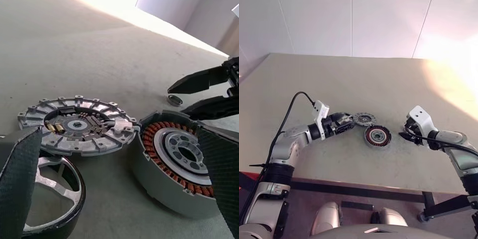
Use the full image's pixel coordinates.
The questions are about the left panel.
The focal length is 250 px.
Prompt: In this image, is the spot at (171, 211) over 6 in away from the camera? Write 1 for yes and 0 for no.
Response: 1

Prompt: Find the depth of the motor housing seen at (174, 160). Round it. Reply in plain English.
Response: The estimated depth of the motor housing seen at (174, 160) from the camera is 7 in.

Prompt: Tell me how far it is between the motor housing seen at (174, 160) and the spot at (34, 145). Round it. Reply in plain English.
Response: The direct distance between the motor housing seen at (174, 160) and the spot at (34, 145) works out to 5 in.

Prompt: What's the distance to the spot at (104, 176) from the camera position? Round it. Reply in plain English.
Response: The spot at (104, 176) sits 7 in from the camera.

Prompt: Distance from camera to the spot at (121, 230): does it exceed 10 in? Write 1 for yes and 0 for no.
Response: 0

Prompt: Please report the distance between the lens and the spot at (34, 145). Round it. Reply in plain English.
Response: The distance between the lens and the spot at (34, 145) is 4 in.

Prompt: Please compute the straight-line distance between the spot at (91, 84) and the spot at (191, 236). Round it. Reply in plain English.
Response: Going straight from the spot at (91, 84) to the spot at (191, 236) covers 7 in.

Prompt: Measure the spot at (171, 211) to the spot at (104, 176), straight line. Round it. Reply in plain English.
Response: Going straight from the spot at (171, 211) to the spot at (104, 176) covers 2 in.

